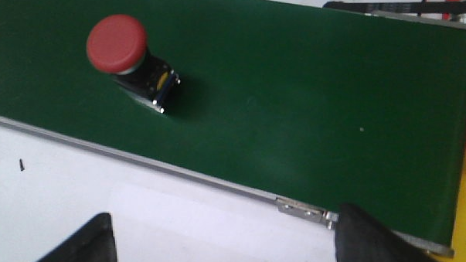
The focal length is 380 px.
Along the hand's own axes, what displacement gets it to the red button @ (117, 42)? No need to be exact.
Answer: left 7 cm, then up 4 cm, then forward 14 cm
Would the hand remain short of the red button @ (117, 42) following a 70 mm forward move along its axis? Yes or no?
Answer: yes
